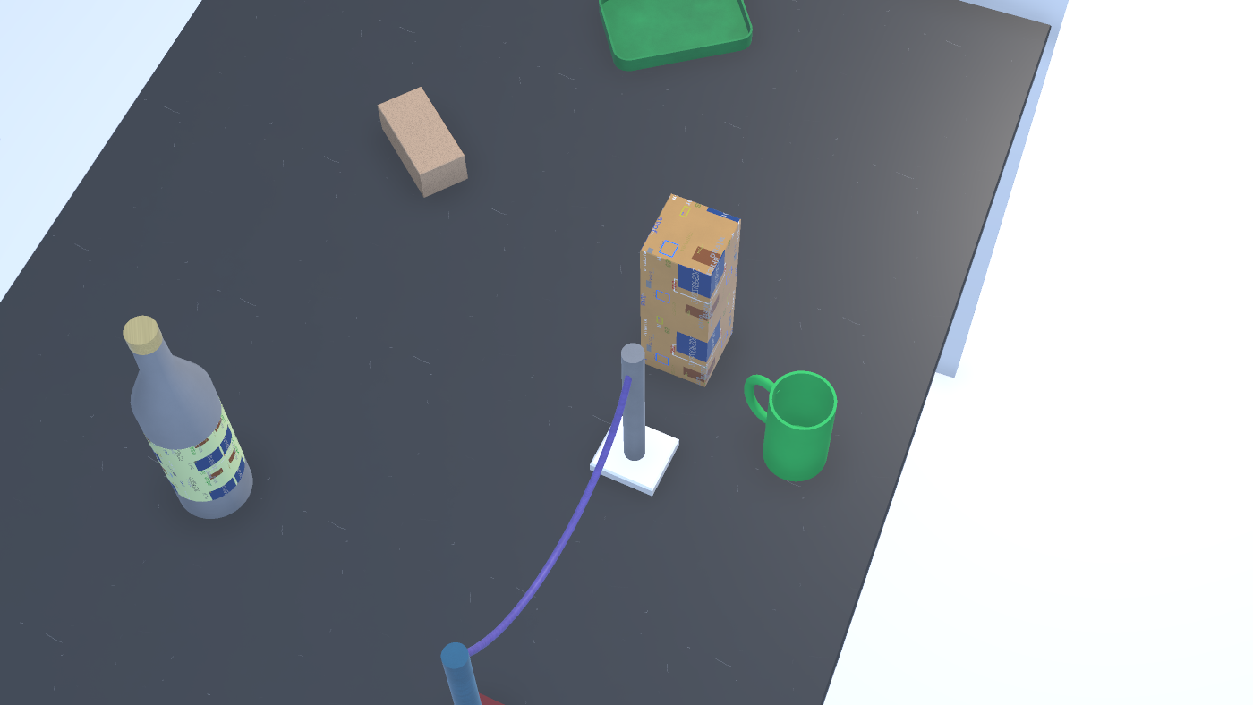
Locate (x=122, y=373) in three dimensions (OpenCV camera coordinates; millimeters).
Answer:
(-531, 22, 1833)

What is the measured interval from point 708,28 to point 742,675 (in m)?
0.804

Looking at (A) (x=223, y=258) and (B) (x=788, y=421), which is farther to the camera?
(A) (x=223, y=258)

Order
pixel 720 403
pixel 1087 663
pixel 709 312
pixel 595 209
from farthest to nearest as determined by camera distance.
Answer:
pixel 1087 663
pixel 595 209
pixel 720 403
pixel 709 312

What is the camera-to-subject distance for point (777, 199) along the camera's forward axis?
76.26 inches

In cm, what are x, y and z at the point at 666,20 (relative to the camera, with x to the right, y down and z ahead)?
(4.7, -39.6, 206.9)

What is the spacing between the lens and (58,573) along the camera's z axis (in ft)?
5.632

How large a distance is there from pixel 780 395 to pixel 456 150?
47.7 centimetres

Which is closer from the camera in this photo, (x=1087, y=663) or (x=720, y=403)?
(x=720, y=403)

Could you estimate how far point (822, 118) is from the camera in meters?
1.995

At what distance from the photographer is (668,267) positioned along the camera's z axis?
1.653 metres

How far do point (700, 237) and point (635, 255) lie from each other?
252 millimetres

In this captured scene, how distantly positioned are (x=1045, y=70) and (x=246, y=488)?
1085 millimetres

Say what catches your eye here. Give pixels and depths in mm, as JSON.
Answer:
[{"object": "mug", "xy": [798, 409], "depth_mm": 1757}]

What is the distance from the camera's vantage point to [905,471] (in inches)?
106.02

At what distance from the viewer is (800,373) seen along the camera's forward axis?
1.695 meters

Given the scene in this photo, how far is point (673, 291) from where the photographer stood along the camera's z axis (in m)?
1.685

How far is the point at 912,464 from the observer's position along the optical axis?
2698 millimetres
